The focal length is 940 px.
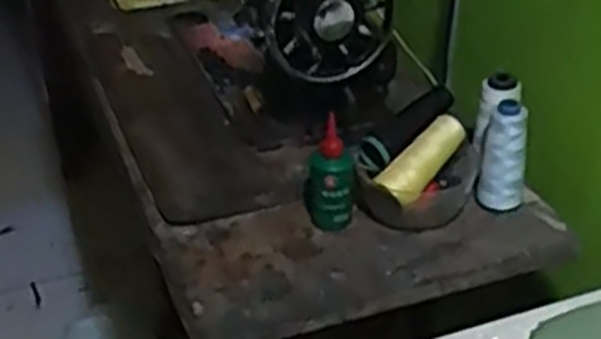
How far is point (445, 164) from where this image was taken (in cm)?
92.4

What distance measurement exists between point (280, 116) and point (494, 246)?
0.969 ft

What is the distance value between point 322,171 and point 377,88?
0.157 metres

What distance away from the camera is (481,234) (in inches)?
35.80

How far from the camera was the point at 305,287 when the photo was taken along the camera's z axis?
851mm

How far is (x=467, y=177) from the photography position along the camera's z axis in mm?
925

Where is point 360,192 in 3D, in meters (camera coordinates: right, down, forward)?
(0.058, 0.022, 0.907)

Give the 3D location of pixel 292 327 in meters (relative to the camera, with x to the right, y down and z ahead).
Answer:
(-0.007, 0.139, 0.819)

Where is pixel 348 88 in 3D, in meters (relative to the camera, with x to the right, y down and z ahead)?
(0.050, -0.083, 0.965)

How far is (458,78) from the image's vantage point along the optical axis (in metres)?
1.054

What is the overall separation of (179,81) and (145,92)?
5.0 centimetres

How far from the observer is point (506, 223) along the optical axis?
0.922m

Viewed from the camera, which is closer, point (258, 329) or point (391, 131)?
point (258, 329)

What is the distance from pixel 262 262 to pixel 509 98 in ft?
0.919

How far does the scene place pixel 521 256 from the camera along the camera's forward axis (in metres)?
0.893

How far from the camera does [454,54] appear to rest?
1.049m

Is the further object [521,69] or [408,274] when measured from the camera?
[521,69]

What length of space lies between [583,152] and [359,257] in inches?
9.35

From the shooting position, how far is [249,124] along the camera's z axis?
3.511 ft

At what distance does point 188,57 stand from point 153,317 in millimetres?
552
